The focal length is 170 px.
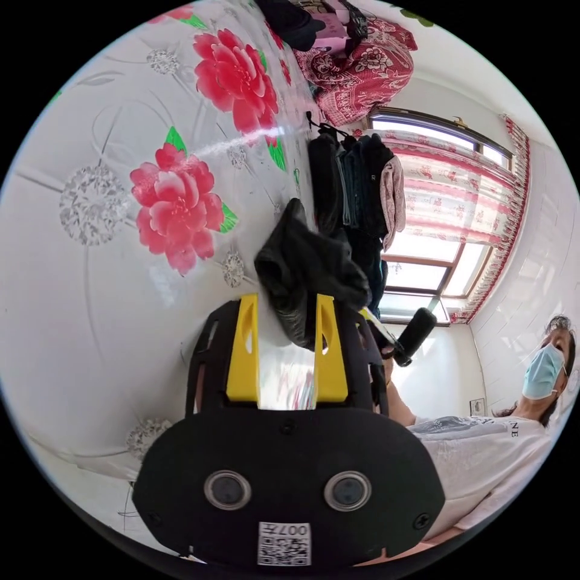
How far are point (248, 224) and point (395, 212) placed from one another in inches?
24.27

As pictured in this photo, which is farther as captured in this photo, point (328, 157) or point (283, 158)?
point (328, 157)

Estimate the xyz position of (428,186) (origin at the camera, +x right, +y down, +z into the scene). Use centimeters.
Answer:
(145.2, -114.6, 122.2)

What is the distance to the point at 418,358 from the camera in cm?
207.9

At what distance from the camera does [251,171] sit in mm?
161

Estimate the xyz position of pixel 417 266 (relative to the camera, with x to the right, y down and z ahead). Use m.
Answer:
(1.964, -0.438, 2.218)

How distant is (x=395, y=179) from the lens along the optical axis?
0.426 metres

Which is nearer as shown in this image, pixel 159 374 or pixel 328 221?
pixel 159 374

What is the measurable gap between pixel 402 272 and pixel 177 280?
2.970 metres

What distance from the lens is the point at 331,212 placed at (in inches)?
24.09

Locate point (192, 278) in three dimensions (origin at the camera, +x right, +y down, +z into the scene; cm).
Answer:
(-6.7, -1.1, 10.4)

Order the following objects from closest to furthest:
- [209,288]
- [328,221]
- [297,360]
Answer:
1. [209,288]
2. [297,360]
3. [328,221]

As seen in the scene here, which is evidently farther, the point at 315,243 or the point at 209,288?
the point at 315,243

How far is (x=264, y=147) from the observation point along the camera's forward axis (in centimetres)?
17.7

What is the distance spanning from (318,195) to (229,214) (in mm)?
528

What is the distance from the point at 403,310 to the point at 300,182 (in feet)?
10.101

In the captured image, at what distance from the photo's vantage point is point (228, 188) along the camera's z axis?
131mm

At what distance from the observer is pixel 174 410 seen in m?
0.077

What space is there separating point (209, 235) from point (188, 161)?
59mm

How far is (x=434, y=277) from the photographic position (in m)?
2.212

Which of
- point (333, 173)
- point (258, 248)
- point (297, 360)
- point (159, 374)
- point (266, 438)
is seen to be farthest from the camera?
point (333, 173)

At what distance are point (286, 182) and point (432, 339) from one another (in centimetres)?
315.8

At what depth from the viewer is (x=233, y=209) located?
0.144 m
